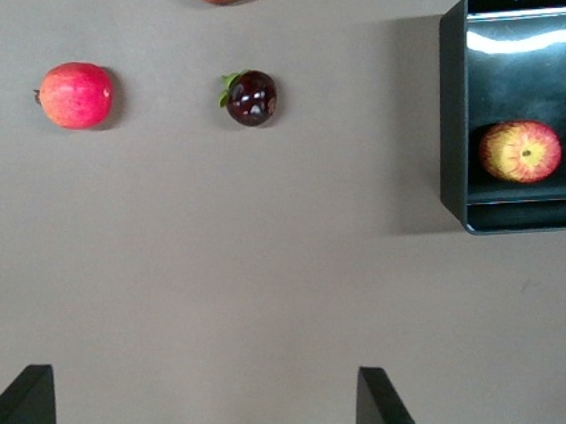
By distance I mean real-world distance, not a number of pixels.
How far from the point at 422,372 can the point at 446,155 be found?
0.28m

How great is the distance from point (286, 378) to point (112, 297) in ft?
0.82

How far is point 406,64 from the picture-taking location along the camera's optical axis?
60.2 cm

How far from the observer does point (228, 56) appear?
59.3 cm

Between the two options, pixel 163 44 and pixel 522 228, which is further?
pixel 163 44

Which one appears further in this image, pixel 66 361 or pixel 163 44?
pixel 66 361

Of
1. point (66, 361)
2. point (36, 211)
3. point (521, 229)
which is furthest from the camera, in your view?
point (66, 361)

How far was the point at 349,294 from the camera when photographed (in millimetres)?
656

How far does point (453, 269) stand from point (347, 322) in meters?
0.15

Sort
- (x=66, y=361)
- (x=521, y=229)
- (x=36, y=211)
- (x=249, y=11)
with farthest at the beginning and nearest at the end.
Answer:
(x=66, y=361) > (x=36, y=211) > (x=249, y=11) > (x=521, y=229)

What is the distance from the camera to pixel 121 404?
68.1 cm

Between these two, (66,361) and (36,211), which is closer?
(36,211)

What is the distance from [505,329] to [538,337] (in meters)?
0.04

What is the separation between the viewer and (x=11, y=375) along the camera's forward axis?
0.67 meters

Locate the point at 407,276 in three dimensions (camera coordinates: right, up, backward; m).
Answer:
(0.152, -0.079, -0.653)

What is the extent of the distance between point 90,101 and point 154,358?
34.1 centimetres

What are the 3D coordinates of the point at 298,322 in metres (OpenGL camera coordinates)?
(0.019, -0.141, -0.662)

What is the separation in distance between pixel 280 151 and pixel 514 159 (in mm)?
254

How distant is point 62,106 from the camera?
536 millimetres

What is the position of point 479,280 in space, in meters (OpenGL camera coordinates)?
(0.240, -0.084, -0.656)

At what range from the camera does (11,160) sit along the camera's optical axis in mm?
611

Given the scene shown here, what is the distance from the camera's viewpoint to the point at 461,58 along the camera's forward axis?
1.682ft

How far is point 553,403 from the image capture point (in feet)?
2.27
